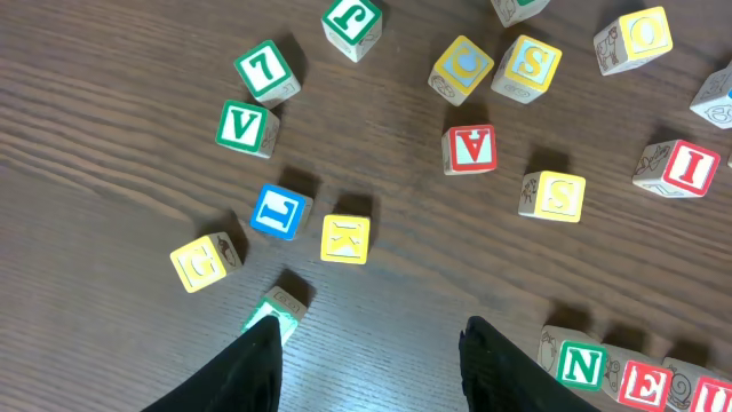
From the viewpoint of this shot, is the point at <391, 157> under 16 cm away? nope
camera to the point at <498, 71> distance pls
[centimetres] About 26.3 cm from the camera.
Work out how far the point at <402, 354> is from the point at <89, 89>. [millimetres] Estimated: 307 mm.
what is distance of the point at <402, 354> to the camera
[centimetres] Approximately 27.3 cm.
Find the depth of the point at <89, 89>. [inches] Looks like 10.9 in.
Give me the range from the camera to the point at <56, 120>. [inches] Somewhere near 11.0 in.
